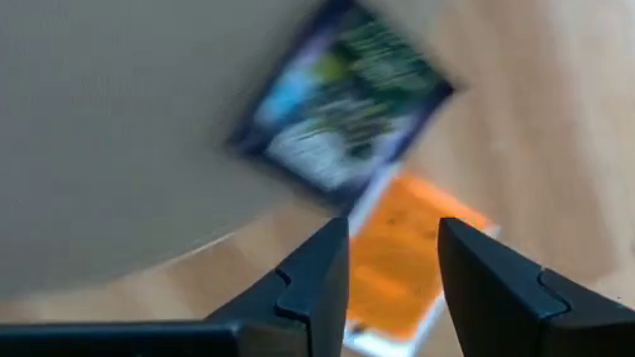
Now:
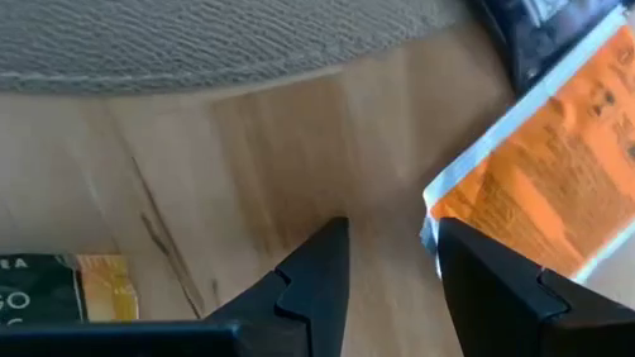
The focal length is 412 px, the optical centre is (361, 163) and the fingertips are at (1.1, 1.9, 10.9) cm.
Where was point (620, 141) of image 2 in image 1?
[419, 232]
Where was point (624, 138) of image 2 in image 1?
[421, 230]
